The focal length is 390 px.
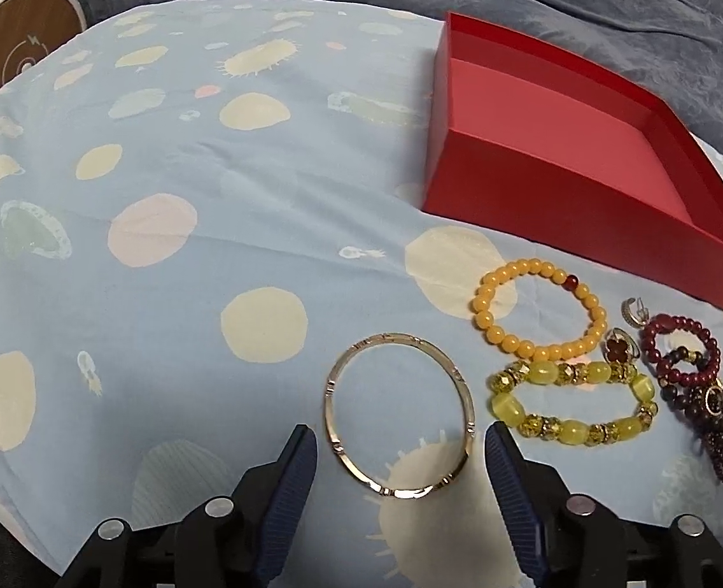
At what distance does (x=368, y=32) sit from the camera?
1.098 feet

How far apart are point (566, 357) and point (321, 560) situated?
12.7 cm

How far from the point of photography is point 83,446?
0.359 ft

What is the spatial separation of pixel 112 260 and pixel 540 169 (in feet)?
0.640

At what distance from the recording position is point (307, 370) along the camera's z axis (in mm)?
138

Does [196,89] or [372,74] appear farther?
[372,74]

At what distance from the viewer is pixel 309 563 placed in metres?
0.101

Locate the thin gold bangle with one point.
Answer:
[398, 415]

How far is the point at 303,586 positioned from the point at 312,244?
0.134 m

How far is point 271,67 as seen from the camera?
265 millimetres

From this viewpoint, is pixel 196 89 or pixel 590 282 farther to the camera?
pixel 196 89

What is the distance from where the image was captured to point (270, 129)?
0.707 feet

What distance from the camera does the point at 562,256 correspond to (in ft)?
0.609

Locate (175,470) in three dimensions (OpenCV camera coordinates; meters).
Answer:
(-0.064, 0.057, 0.112)

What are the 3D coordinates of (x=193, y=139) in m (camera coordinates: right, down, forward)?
(-0.101, -0.093, 0.206)

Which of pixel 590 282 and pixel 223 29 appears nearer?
pixel 590 282

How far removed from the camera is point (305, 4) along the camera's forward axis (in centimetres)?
38.3

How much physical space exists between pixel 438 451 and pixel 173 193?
172mm
